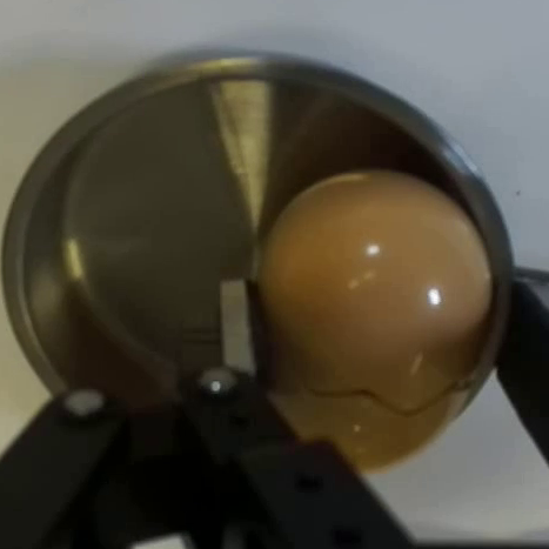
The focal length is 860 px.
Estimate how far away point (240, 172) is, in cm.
17.7
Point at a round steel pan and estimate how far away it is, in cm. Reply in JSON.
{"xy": [156, 226], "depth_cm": 18.3}
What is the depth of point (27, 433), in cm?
11.3
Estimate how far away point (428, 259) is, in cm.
15.4
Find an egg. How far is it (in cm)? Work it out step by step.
Position in the image: (377, 258)
Endpoints: (366, 170), (396, 462)
Apparent span = sqrt((396 - 366)^2 + (462 - 170)^2) = 294 px
Actual span ≈ 5.6 cm
Distance from the camera = focal length * actual span / apparent span = 860 * 5.6 / 294 = 16.4 cm
